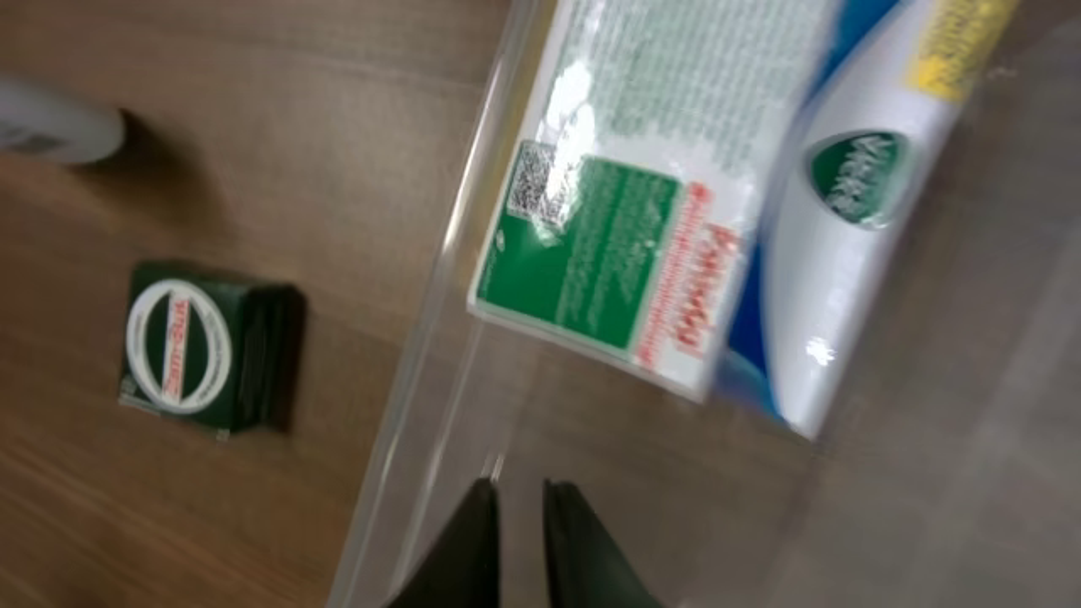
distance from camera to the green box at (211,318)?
227 mm
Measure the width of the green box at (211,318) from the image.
70 mm
